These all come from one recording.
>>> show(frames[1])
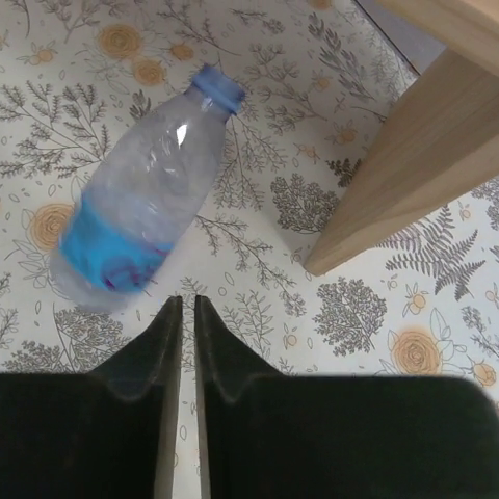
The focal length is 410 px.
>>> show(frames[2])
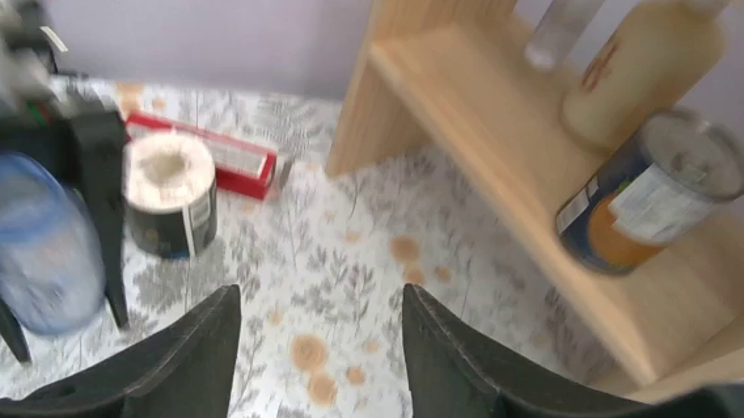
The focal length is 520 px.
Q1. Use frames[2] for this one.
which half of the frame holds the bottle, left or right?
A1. right

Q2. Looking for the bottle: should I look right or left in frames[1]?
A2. left

